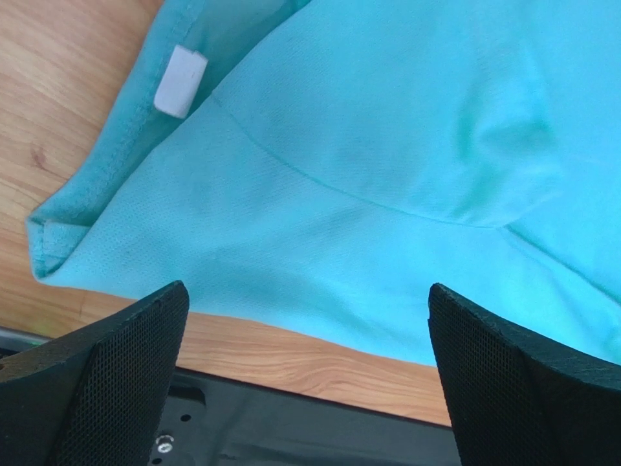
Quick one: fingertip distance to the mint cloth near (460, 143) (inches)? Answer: About 5.5 in from the mint cloth near (460, 143).
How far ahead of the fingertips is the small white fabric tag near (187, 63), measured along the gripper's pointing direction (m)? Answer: 0.079 m ahead.
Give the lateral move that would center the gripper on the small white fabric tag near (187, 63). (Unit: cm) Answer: About 4.9 cm left.
